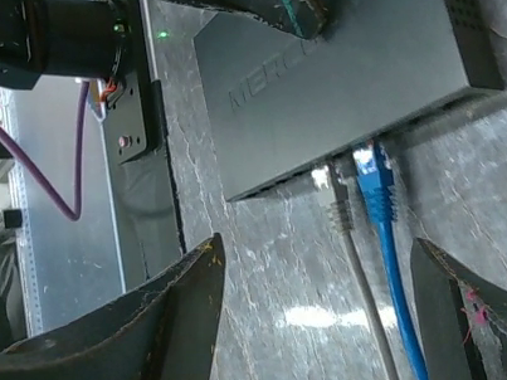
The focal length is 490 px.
Operator: In the approach direction, what's the distance between the fingertips and the grey plug at pixel (339, 200) (meters)? A rough figure will do. Return JSON.
Robot: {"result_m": 0.06}
Operator: In the approach direction, what's the distance between the fingertips and the blue plug at pixel (374, 183) (meters)? A rough figure will do. Return JSON.
Robot: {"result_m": 0.05}
Operator: Please report the left/right offset of the grey plug at pixel (339, 200) from the gripper. (in meters) A rough figure will do. Return JSON. Positive means right.
Robot: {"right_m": 0.01}
Operator: is the blue plug at pixel (374, 183) on the gripper's right side
Return JSON.
Robot: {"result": true}
